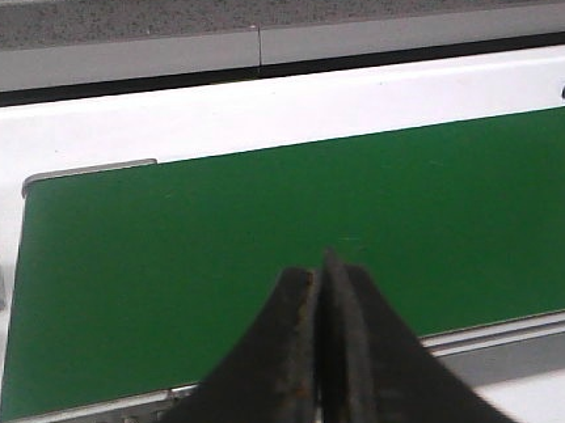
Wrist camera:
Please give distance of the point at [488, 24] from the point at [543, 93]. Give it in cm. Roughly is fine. ~8cm
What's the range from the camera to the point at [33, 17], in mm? It's about 486mm away.
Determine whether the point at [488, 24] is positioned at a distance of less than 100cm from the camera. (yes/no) Yes.
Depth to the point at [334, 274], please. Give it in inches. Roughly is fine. About 4in.
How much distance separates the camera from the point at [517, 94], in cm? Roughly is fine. Depth: 55cm.
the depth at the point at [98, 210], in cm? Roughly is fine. I'd estimate 38cm.
